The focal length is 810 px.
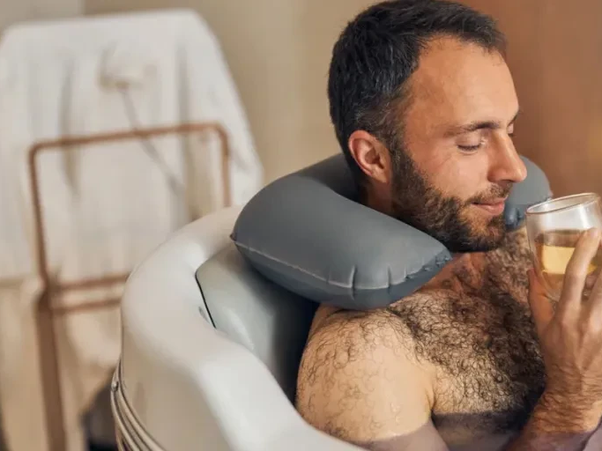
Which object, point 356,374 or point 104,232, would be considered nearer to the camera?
point 356,374

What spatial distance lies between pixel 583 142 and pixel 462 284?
2.71ft

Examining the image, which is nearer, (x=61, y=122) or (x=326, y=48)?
(x=61, y=122)

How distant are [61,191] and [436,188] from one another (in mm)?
986

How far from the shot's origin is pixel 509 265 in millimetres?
1305

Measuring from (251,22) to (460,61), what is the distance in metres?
1.12

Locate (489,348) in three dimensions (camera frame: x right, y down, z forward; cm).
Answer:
(27, 17, 114)

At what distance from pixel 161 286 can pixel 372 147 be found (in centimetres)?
37

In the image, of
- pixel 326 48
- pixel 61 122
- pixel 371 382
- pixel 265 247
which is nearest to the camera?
pixel 371 382

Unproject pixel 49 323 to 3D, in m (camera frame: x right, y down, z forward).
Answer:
(-0.58, 0.23, 1.87)

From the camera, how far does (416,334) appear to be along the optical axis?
1.10 metres

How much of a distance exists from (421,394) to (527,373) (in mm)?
213

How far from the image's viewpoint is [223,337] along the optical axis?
3.22 ft

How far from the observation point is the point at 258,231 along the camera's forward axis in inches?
45.7

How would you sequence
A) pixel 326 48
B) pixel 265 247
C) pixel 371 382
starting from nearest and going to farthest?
pixel 371 382, pixel 265 247, pixel 326 48

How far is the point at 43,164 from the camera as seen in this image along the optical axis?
178 centimetres

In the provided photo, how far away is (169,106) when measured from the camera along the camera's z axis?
1829mm

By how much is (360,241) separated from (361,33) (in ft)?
1.13

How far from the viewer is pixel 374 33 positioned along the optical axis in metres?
1.20

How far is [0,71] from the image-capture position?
67.8 inches

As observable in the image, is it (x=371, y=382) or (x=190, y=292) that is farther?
(x=190, y=292)

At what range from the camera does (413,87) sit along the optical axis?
3.78 ft

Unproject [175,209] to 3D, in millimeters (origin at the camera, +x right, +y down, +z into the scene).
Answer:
(-290, -38, 1878)
